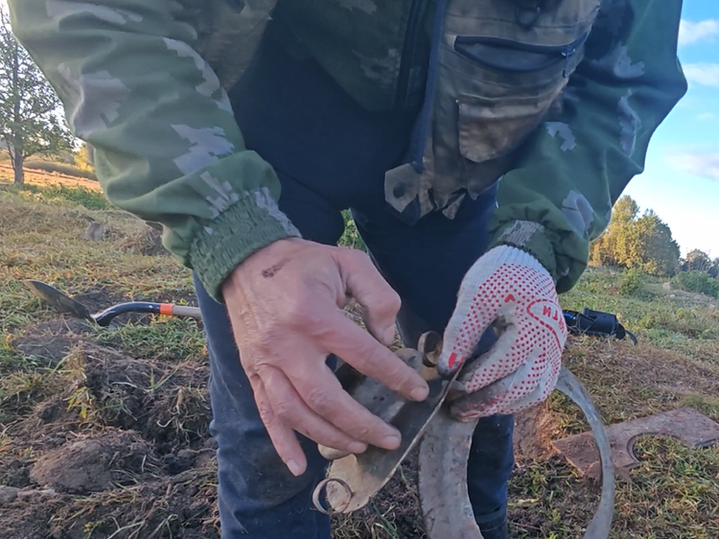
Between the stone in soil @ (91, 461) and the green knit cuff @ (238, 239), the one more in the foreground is the green knit cuff.
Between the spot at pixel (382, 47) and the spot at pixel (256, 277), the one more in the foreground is the spot at pixel (256, 277).
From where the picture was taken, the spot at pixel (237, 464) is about 68.8 cm away.
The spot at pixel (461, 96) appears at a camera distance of 71.4 cm.
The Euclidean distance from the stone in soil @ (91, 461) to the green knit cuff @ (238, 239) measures 73.4 cm.
